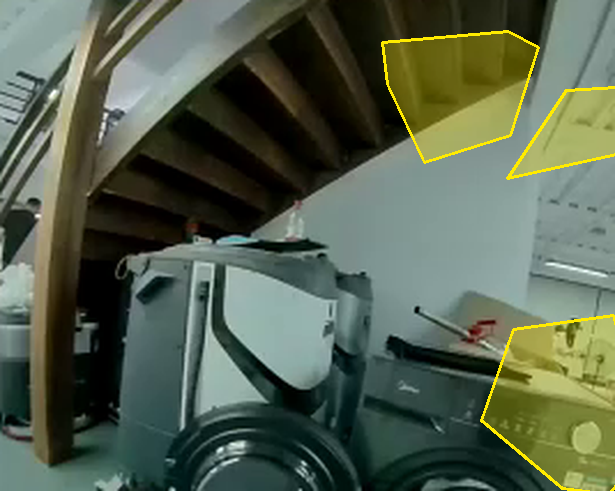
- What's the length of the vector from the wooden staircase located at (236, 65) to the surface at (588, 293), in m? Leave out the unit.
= 6.6
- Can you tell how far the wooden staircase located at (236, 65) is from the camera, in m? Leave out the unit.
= 1.4
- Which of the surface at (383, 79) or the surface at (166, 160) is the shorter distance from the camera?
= surface at (166, 160)
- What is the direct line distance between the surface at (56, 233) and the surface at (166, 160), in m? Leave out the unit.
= 0.6
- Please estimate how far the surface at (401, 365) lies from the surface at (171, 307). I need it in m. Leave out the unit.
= 0.8
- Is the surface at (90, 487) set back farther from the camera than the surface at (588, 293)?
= No
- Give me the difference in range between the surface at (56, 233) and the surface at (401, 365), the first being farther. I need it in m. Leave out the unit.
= 0.7
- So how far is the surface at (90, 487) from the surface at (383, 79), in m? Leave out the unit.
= 2.6
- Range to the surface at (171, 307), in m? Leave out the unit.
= 1.1
